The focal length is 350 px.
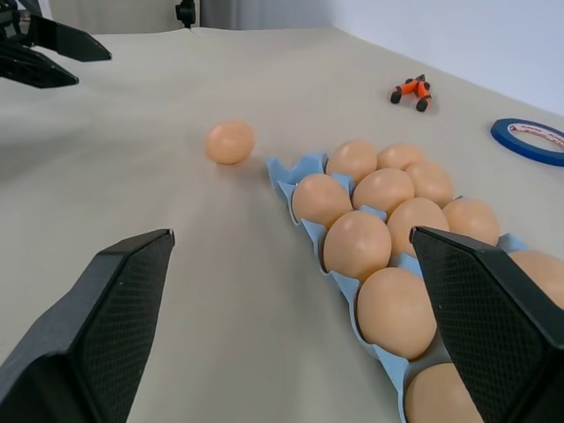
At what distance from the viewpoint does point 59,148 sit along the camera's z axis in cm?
32.3

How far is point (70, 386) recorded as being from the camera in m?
0.06

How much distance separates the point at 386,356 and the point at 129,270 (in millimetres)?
135

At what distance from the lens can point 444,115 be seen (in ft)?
1.65

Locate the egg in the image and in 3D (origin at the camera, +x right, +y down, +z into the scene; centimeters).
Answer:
(229, 143), at (-4.2, -5.9, 31.5)

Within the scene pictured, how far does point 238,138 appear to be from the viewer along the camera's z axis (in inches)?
12.48

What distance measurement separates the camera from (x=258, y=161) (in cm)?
34.2

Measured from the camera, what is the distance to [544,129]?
0.49 meters

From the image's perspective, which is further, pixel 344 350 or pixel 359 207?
pixel 359 207

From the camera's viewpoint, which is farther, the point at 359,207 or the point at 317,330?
the point at 359,207

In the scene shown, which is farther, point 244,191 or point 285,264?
point 244,191

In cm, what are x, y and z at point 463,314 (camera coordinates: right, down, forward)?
(4.1, 2.3, 7.6)

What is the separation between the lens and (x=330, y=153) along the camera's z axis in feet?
1.21

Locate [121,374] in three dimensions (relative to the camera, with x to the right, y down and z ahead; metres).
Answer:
(-0.030, 0.032, 0.067)

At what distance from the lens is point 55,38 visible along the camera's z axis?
0.32 metres

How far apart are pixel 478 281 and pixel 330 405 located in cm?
12.9

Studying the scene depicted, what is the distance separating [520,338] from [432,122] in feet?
1.55

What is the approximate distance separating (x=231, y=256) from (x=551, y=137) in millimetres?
494
